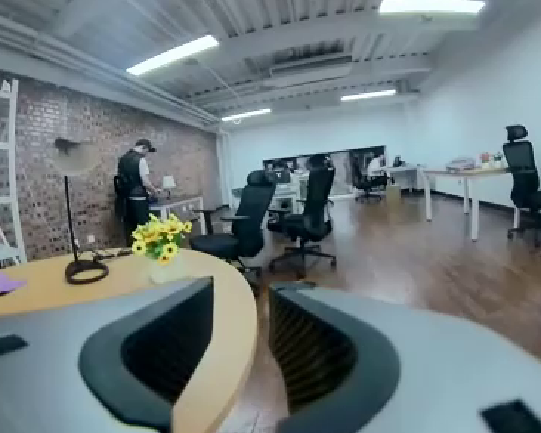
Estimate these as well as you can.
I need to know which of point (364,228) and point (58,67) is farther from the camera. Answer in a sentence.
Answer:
That would be point (364,228).
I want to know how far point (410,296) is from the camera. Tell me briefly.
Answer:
Approximately 1.53 m.
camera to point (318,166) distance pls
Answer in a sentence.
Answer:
I'd say 1.97 m.
